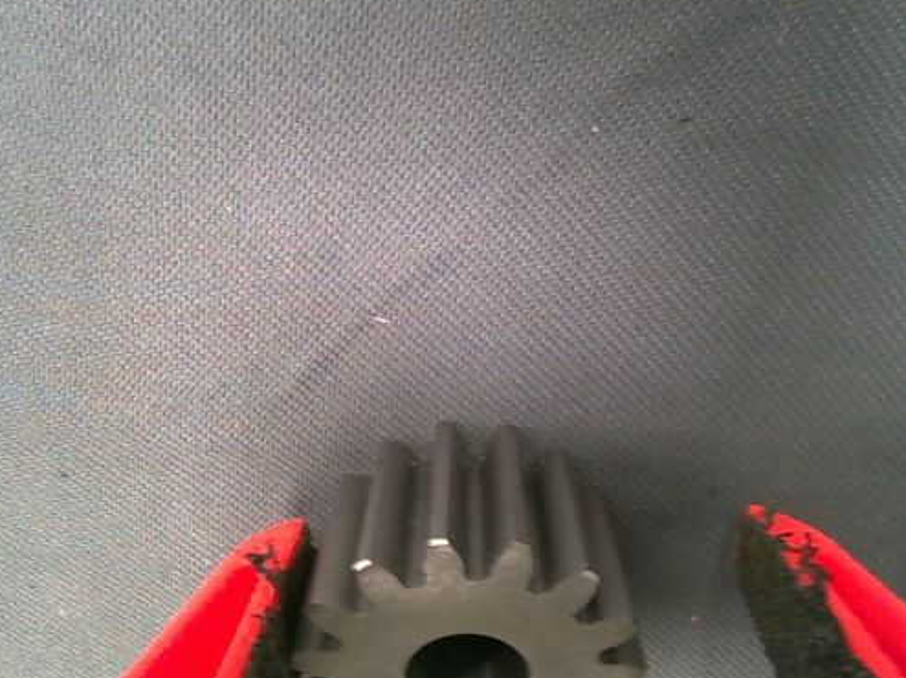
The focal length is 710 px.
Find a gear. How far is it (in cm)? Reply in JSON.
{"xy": [453, 651], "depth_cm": 8.6}
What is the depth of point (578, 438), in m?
0.10
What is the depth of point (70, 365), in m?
0.10
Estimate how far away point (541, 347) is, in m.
0.09
